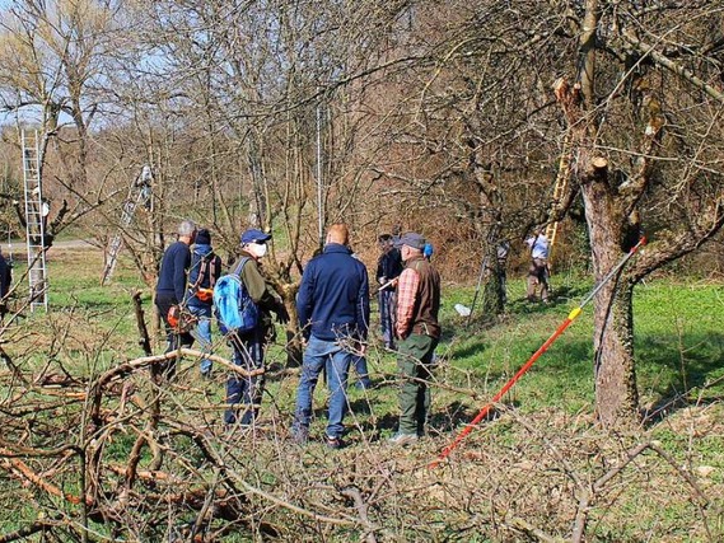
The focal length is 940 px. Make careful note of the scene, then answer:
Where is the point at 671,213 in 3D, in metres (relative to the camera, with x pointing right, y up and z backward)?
(4.03, 0.76, -12.29)

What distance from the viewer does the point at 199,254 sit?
973 centimetres

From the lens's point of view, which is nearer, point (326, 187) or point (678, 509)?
point (678, 509)

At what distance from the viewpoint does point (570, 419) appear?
6.04m

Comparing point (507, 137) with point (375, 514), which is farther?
point (507, 137)

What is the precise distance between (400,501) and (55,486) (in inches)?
66.2

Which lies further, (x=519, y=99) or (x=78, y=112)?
(x=78, y=112)

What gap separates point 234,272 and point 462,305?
9614 millimetres

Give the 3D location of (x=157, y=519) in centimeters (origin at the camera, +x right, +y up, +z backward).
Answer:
(-92, -111, -418)

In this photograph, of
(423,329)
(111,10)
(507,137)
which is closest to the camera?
(423,329)

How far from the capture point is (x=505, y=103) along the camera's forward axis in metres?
9.51

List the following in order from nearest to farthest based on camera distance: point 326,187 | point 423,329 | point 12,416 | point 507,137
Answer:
point 12,416 → point 423,329 → point 507,137 → point 326,187

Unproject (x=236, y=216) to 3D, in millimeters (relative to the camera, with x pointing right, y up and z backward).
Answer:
(-1559, 677, -11557)

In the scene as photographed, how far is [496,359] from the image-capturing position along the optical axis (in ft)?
36.9

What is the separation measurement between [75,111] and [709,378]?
40.9ft

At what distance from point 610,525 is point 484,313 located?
1147 centimetres

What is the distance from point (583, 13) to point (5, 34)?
18.3m

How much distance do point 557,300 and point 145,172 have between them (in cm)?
854

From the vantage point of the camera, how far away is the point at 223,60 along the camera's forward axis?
8.69 meters

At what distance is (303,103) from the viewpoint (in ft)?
26.2

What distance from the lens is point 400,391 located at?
7.44 m

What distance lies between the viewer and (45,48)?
23.3 meters

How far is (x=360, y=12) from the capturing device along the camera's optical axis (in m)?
8.01
